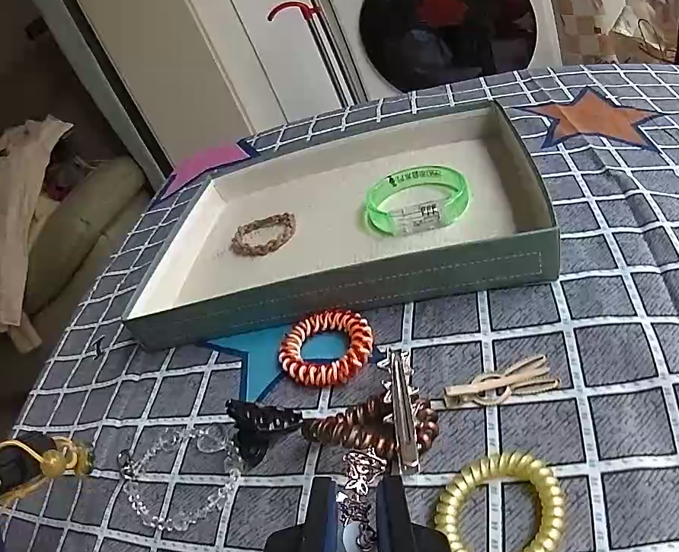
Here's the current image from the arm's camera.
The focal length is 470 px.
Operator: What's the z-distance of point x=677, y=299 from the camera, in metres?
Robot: ~0.206 metres
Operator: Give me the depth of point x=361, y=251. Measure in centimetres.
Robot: ~32.1 centimetres
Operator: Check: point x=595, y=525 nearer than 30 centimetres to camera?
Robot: yes
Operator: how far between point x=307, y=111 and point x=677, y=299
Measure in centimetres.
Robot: ~136.5 centimetres
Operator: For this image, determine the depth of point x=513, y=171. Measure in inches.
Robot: ~13.3 inches
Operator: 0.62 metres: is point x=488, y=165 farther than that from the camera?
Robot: no
